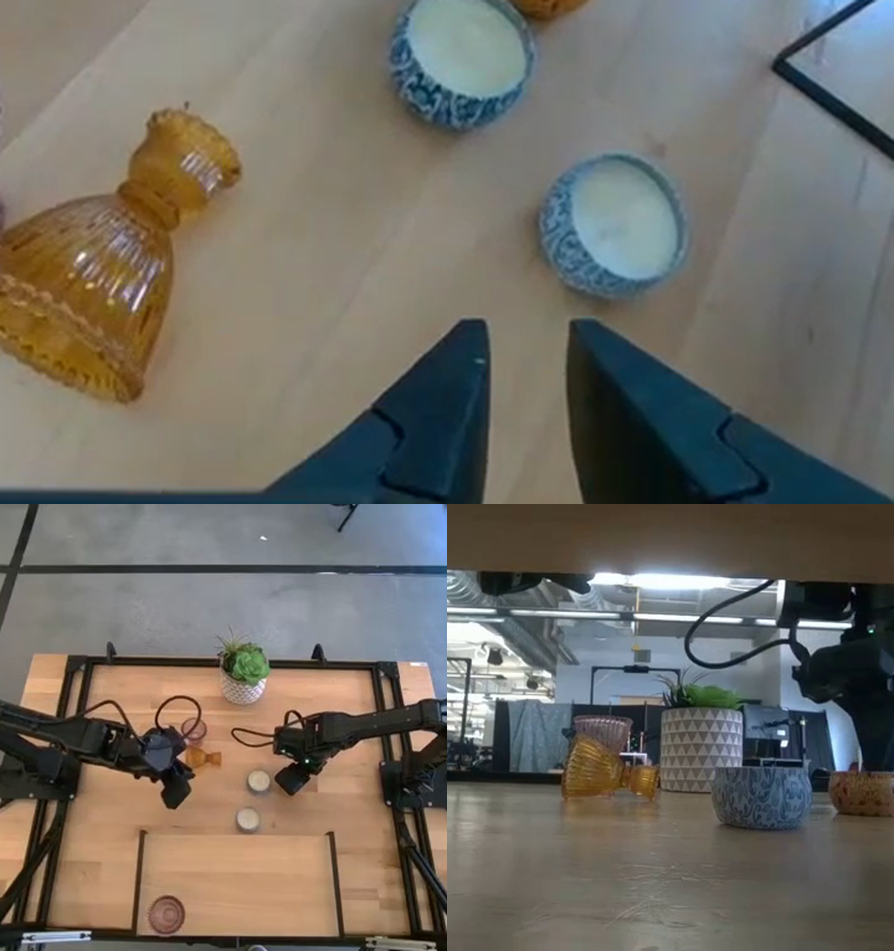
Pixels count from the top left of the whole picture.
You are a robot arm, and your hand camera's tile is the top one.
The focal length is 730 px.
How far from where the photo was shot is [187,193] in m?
0.259

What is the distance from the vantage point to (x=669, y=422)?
0.072 m

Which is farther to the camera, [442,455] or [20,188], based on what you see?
[20,188]

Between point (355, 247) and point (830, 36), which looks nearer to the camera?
point (355, 247)

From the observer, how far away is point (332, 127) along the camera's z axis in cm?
31.5

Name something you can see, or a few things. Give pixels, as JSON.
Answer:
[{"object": "amber glass holder", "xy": [91, 272]}]

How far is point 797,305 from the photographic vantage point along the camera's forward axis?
1.210 feet

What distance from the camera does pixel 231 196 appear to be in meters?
0.292

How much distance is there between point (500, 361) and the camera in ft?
1.015

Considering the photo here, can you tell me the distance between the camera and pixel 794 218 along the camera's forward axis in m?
0.385

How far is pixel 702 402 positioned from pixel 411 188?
24.9 cm

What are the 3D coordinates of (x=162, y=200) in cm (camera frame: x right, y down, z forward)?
(-9.9, -1.8, 25.3)

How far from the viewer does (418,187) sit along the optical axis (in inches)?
12.58

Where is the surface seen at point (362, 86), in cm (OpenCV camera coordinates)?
(-3.8, -7.5, 32.5)

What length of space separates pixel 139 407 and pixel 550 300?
0.171 m

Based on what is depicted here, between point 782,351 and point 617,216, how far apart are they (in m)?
0.121

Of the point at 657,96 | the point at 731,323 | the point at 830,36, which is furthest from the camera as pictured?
the point at 830,36

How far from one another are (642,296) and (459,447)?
0.288 m
